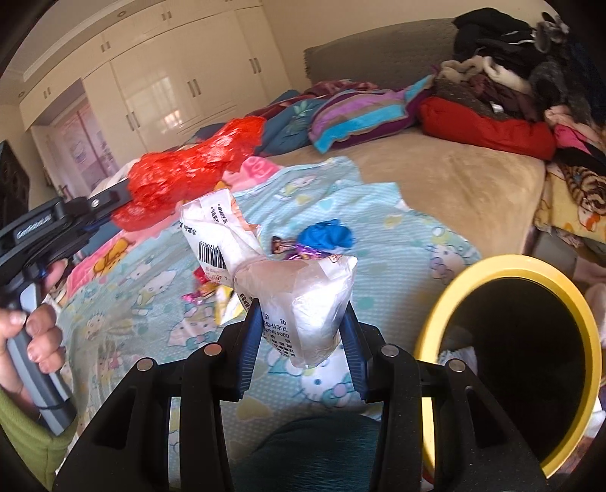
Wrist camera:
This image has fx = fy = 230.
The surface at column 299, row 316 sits 3.9 in from the camera.
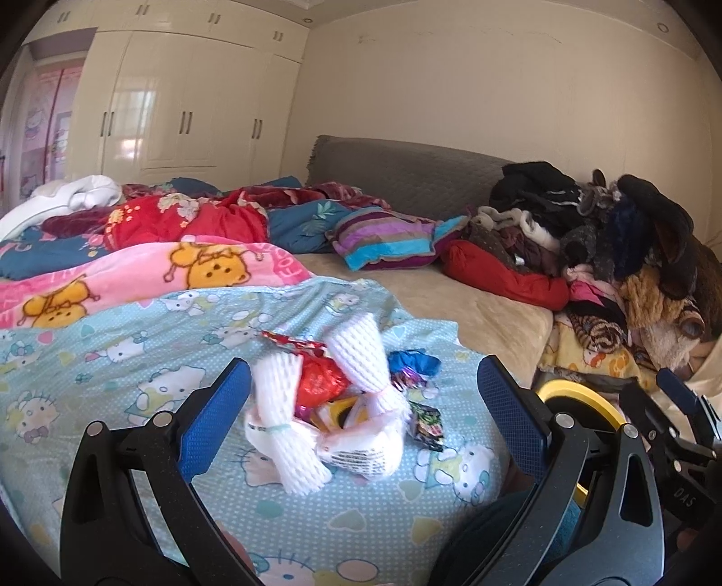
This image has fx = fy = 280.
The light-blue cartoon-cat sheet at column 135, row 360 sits 11.8 in from the camera.
